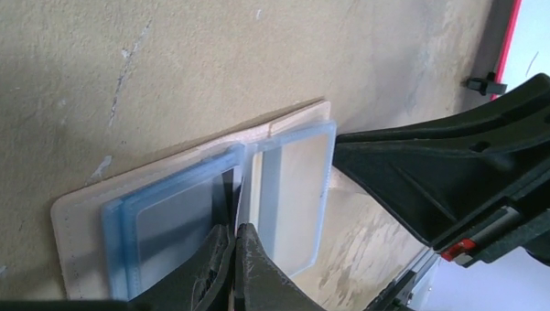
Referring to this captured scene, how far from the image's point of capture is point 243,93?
0.169 m

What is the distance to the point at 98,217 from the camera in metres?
0.127

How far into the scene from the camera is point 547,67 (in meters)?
0.476

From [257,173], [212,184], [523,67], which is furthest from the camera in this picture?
[523,67]

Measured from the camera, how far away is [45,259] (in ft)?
0.386

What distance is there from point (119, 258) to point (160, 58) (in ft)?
0.236

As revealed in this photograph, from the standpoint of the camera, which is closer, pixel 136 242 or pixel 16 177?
pixel 16 177

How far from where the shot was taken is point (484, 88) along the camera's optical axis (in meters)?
0.464

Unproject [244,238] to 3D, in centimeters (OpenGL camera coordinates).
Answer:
(-1.0, -2.6, -12.1)

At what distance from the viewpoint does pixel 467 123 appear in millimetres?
223

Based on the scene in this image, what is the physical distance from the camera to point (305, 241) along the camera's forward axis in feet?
0.809

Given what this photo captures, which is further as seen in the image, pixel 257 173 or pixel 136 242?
pixel 257 173

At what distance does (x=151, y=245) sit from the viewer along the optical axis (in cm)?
14.8

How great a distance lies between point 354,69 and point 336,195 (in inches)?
3.61

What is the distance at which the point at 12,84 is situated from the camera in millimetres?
97

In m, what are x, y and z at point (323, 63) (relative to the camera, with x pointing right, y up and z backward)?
(0.026, 0.049, -0.215)

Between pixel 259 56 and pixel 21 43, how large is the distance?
0.095 m

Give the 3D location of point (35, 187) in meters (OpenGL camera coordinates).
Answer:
(-0.069, -0.009, -0.109)

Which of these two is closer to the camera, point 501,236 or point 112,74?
point 112,74

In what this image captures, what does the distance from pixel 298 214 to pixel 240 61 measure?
0.103 meters

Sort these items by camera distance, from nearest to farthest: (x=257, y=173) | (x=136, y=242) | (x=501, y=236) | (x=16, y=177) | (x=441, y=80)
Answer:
(x=16, y=177) → (x=136, y=242) → (x=257, y=173) → (x=501, y=236) → (x=441, y=80)

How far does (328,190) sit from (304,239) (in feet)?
0.144

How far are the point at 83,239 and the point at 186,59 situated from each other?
0.070 m
